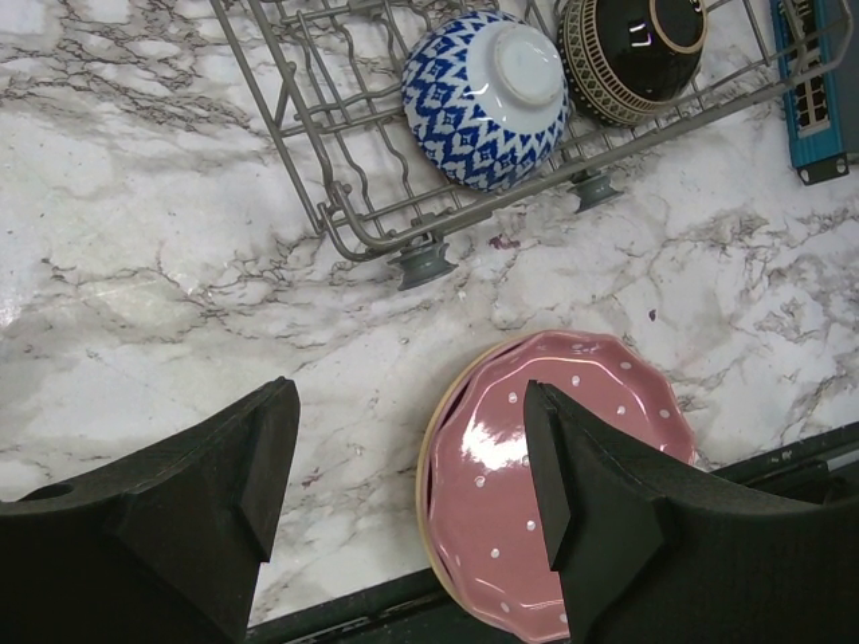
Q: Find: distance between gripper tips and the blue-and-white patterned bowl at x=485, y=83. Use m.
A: Straight-line range from the fingertips to the blue-and-white patterned bowl: 0.225 meters.
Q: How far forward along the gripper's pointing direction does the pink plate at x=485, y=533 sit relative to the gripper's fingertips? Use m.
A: The gripper's remaining advance to be level with the pink plate at x=485, y=533 is 0.032 meters.
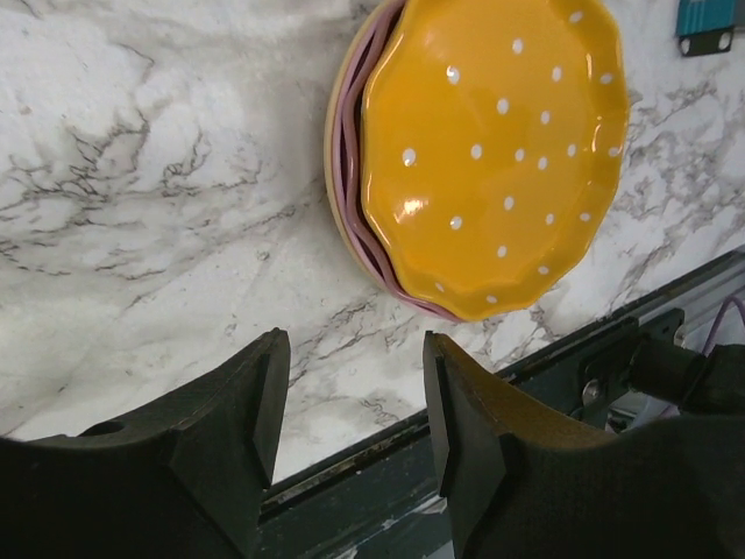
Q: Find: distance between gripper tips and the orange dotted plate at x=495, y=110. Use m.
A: Straight-line range from the fingertips to the orange dotted plate: 0.172 meters.
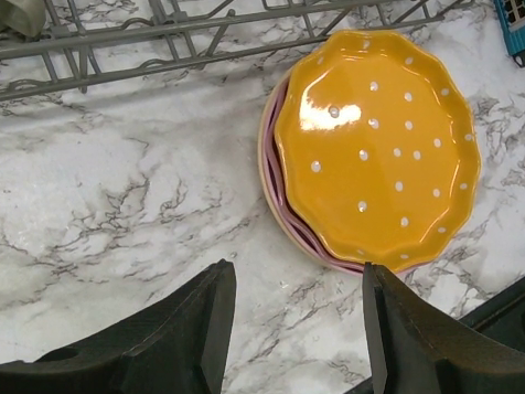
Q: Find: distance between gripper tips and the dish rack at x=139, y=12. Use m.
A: Straight-line range from the fingertips to the dish rack: 0.277 meters.
